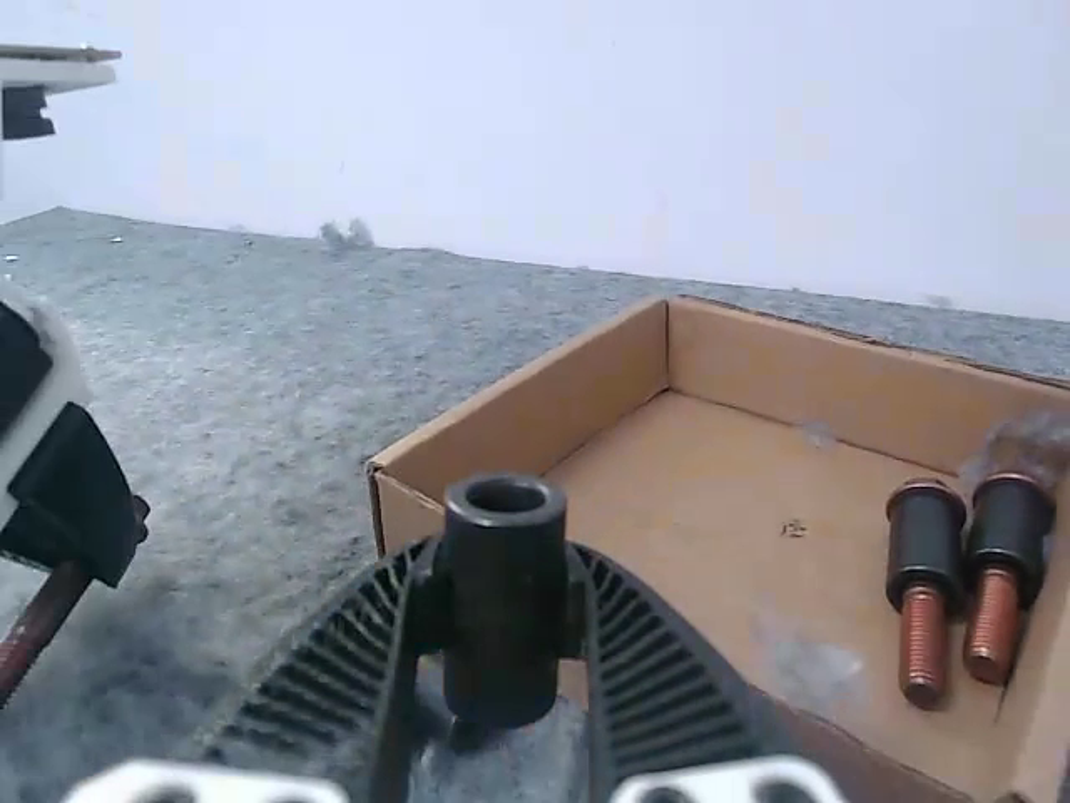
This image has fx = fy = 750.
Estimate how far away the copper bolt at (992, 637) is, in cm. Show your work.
Physical size: about 2.9 cm
Edges: (983, 682), (1007, 569)
Apparent size = sqrt((1007 - 983)^2 + (682 - 569)^2) = 116 px
Depth = focal length * physical size / apparent size = 750 * 2.9 / 116 = 18.8 cm
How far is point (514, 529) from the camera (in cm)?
10.6
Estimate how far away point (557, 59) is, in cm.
40.4
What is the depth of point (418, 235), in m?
0.49
